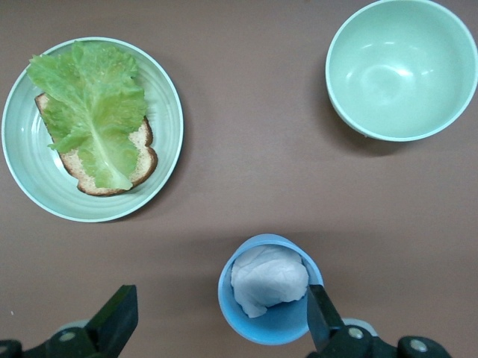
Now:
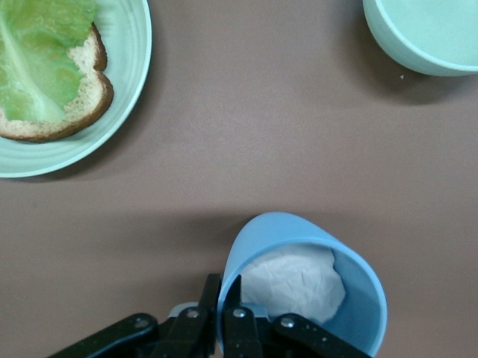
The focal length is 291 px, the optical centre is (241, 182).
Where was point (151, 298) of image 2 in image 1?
[187, 304]
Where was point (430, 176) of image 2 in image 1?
[392, 209]
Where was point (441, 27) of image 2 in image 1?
[391, 100]
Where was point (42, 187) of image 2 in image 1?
[111, 226]
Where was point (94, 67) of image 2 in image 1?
[145, 145]
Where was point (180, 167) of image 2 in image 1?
[205, 209]
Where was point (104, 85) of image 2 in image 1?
[152, 156]
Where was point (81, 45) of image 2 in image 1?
[137, 130]
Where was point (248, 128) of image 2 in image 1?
[252, 179]
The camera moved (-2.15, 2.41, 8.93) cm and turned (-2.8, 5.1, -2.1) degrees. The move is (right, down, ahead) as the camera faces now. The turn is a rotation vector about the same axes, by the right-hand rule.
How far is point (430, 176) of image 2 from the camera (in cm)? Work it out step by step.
Same point in image 1: (392, 209)
Lens distortion: small
Without the rotation = (392, 209) rotated by (2.8, -5.1, 2.1) degrees = (359, 199)
Parallax in x = 359 - 430 = -71 px
Pixels from centre = 359 - 241 = 118 px
Depth = (focal length × move right - pixels from centre × move ahead) / parallax = (291 × (-2.15) - 118 × 8.93) / (-71) = (-625.65 - 1053.74) / (-71) = -1679.39 / (-71) = 23.7 cm
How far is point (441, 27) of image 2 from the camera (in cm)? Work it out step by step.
Same point in image 1: (391, 100)
Lens distortion: small
Without the rotation = (391, 100) rotated by (2.8, -5.1, 2.1) degrees = (364, 93)
Parallax in x = 364 - 441 = -77 px
Pixels from centre = 364 - 241 = 123 px
Depth = (focal length × move right - pixels from centre × move ahead) / parallax = (291 × (-2.15) - 123 × 8.93) / (-77) = (-625.65 - 1098.39) / (-77) = -1724.04 / (-77) = 22.4 cm
